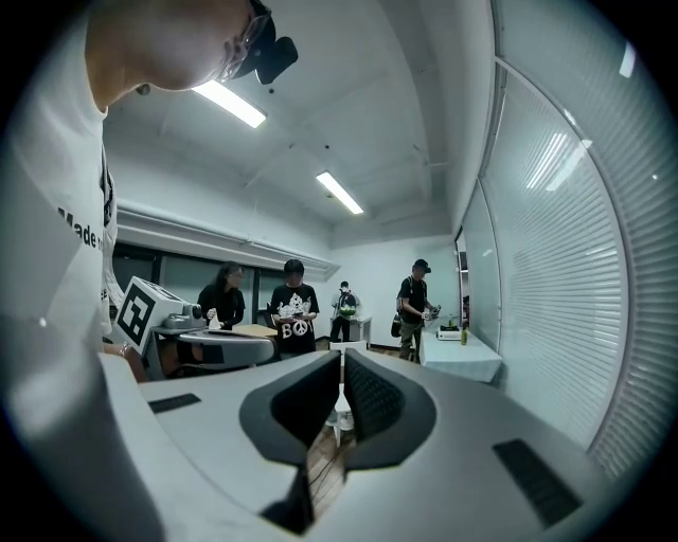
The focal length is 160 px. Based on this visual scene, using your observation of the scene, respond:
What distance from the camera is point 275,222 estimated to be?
9.705 feet

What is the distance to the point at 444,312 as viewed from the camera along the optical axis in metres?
2.739

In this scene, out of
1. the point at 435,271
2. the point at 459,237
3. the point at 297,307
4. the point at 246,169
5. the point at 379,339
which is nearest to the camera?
the point at 297,307

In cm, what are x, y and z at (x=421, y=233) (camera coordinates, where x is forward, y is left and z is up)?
(317.3, -167.6, 80.0)

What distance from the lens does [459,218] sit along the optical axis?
2.083 m

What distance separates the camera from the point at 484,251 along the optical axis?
49.97 inches

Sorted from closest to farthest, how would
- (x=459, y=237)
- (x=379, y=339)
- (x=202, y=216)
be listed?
1. (x=202, y=216)
2. (x=459, y=237)
3. (x=379, y=339)

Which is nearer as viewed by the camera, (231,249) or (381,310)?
(231,249)

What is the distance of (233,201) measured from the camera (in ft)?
7.305

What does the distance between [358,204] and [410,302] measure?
1.802 m

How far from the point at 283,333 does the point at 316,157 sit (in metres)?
2.394

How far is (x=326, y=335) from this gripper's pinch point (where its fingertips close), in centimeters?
450.4

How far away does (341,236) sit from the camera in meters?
4.223

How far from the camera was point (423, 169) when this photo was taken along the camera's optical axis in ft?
7.326

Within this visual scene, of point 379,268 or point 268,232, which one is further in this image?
point 379,268

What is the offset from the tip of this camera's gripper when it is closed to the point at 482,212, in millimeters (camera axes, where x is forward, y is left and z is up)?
(1073, -1338, 611)

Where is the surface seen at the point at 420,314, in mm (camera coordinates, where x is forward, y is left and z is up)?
(1916, -1003, -577)

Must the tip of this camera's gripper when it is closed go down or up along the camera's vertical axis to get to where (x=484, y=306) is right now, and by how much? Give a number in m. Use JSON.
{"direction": "down", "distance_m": 0.319}

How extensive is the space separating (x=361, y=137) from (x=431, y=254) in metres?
2.483

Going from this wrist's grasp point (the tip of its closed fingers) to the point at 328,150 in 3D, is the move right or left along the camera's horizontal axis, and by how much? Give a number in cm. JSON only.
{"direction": "left", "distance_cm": 20.7}

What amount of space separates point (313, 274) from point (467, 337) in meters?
3.344

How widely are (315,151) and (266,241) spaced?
1.521 meters

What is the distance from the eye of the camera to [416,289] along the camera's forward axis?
2.076 m

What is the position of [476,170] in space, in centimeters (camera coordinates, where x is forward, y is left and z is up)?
(106.7, -123.1, 92.3)

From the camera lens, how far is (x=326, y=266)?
3.926 meters

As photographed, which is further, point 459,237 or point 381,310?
point 381,310

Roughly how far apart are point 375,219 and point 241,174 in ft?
9.979
